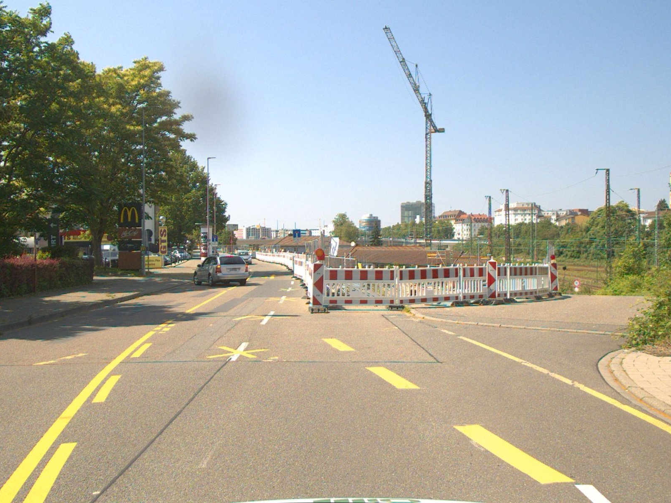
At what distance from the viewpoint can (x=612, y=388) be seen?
731 cm

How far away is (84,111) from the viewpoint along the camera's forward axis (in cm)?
3417

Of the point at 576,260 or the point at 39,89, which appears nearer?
the point at 576,260

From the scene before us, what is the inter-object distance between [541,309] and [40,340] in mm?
11416

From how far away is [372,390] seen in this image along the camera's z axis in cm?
728

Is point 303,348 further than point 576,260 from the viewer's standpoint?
No

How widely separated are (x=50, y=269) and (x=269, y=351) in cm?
1734

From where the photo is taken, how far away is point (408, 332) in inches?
501

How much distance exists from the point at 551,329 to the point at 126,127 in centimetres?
3359

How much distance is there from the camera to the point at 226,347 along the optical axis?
10641 millimetres

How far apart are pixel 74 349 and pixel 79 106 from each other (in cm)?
2685

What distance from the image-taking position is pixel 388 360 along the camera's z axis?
9377 millimetres

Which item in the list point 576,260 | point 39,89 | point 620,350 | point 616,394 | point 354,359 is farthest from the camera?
point 39,89

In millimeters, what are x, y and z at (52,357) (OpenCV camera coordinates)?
(-4165, 1490, 9930)

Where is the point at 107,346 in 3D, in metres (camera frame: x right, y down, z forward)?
(-3.74, 1.49, 11.08)

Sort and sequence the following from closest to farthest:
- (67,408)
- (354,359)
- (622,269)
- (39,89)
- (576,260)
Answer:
1. (67,408)
2. (354,359)
3. (576,260)
4. (39,89)
5. (622,269)

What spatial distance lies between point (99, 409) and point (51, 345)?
5.48 m

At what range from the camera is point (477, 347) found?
10.6m

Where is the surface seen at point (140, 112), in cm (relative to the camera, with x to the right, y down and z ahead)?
(-1277, -870, 4430)

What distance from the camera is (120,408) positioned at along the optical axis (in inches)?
256

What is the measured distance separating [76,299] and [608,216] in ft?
234

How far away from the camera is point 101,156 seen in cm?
4325

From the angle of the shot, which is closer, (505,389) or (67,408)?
(67,408)
